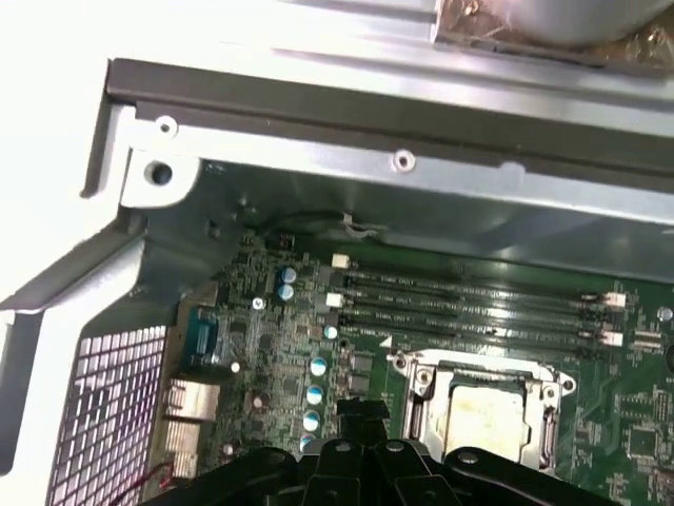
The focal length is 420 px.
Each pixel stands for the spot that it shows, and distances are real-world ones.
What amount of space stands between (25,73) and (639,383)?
29.9 centimetres

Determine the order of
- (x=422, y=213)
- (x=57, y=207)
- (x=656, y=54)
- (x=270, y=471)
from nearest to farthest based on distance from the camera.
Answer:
1. (x=57, y=207)
2. (x=270, y=471)
3. (x=422, y=213)
4. (x=656, y=54)

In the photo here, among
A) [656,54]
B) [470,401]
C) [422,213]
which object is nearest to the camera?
[422,213]

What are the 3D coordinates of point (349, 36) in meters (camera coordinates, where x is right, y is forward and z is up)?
(0.008, 0.269, 0.144)

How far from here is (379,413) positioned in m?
0.143

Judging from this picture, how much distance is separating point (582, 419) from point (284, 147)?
236mm

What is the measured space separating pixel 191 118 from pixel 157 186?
16 millimetres

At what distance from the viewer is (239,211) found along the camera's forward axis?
0.178 meters

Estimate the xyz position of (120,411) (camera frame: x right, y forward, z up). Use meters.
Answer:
(-0.083, 0.158, -0.059)

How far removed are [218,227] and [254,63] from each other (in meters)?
0.156

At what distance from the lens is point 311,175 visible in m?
0.089

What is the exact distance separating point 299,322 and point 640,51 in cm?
27.6

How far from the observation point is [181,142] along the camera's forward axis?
87mm

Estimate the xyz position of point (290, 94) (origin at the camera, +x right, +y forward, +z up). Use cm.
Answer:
(-1.0, 8.7, 3.4)

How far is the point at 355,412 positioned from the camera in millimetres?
143

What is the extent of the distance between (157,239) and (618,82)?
1.006ft

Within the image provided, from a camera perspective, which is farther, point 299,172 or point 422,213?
point 422,213

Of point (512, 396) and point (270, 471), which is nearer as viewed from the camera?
point (270, 471)

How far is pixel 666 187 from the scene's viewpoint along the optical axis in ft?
0.289

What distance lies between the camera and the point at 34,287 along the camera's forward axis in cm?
8.6

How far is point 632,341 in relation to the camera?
0.235 m

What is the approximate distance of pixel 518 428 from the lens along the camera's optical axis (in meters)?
0.222

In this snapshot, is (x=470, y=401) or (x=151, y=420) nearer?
(x=151, y=420)
